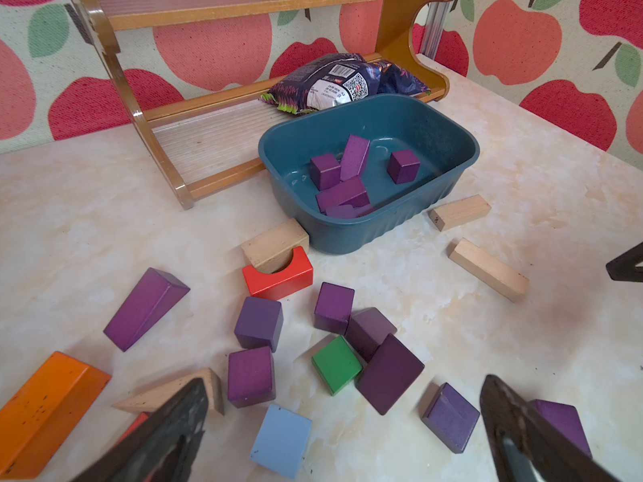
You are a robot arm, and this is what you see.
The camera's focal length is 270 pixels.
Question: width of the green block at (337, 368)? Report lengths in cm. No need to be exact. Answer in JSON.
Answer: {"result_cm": 3}

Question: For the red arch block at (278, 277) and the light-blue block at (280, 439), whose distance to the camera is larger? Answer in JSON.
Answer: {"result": "red arch block"}

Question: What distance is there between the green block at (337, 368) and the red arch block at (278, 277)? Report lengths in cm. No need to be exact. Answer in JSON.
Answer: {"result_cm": 9}

